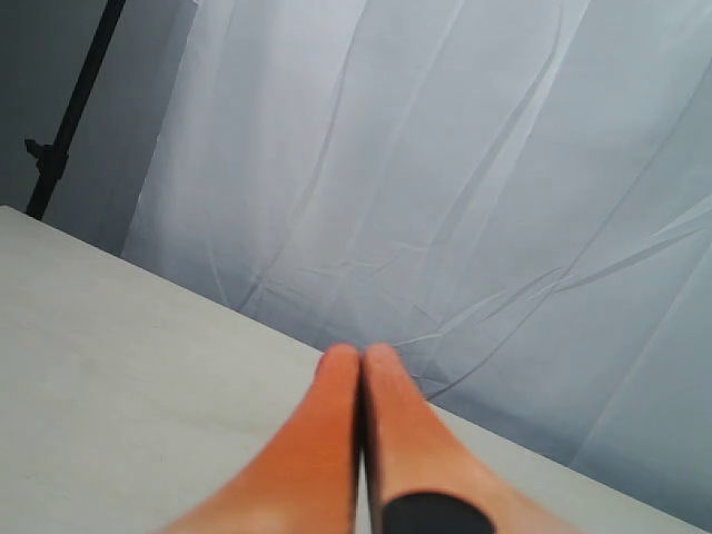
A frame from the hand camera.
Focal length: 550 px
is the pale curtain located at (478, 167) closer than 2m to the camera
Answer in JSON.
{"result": true}
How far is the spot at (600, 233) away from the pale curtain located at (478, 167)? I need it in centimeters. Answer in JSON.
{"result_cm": 17.5}
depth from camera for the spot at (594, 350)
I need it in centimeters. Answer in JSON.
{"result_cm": 74.3}
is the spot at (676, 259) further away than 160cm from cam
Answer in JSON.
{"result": false}
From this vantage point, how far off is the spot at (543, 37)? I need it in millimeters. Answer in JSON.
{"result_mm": 639}
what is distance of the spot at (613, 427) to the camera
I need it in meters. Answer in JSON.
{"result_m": 0.770}
